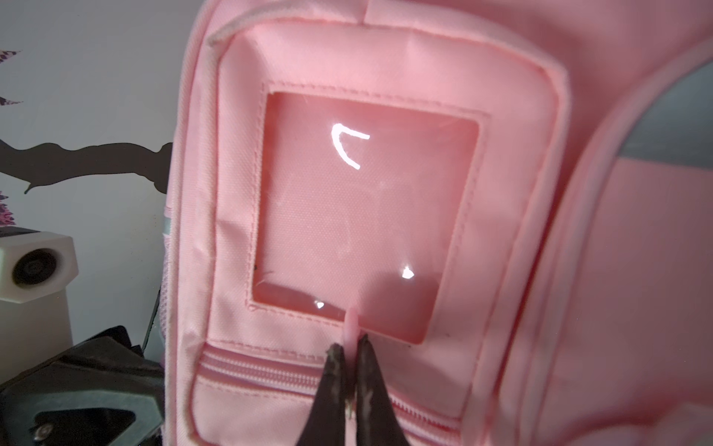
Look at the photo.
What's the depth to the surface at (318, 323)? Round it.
11 centimeters
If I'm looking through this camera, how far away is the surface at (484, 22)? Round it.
7 centimeters
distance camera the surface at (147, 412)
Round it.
13 centimeters
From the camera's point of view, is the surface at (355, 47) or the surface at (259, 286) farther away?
the surface at (259, 286)
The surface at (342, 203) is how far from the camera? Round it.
10 centimeters
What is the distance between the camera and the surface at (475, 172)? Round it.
8 centimeters
